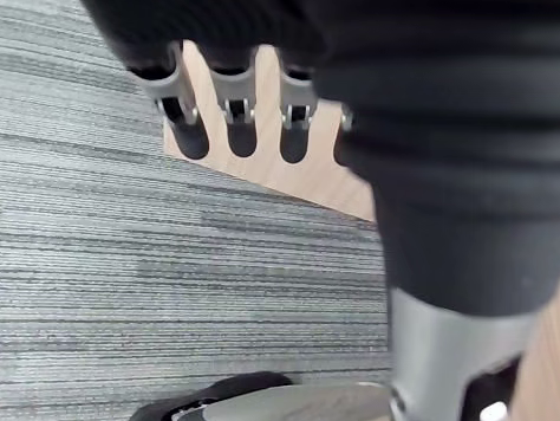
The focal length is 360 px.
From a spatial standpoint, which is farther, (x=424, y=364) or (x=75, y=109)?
(x=75, y=109)

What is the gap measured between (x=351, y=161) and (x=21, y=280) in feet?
1.520

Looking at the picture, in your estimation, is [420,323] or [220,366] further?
[220,366]

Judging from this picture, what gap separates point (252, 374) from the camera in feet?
1.401

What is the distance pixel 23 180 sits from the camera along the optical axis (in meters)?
0.448

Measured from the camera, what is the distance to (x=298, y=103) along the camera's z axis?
0.136m

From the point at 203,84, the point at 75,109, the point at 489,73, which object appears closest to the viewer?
the point at 489,73

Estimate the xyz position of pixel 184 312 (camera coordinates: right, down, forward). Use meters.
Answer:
(-0.117, 0.125, 0.435)

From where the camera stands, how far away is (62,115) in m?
0.495

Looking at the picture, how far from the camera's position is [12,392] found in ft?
1.192

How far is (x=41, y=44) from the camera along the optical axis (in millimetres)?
529

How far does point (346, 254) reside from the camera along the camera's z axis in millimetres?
530

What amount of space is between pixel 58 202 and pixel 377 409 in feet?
1.487

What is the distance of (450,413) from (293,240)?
1.482 ft

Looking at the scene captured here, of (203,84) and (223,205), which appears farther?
(223,205)

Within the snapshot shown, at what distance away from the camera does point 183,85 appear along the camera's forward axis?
12.4 cm

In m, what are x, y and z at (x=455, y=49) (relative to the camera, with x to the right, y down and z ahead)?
(0.021, -0.020, 0.044)

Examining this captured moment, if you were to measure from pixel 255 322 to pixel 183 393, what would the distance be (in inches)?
4.49

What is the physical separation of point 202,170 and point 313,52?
0.470 meters

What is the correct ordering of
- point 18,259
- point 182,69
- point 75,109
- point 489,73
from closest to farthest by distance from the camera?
point 489,73, point 182,69, point 18,259, point 75,109

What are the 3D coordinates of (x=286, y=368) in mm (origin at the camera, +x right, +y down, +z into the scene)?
(8, 199, 442)

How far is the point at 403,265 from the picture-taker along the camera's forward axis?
0.059 metres

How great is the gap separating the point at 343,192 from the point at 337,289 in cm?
14.9
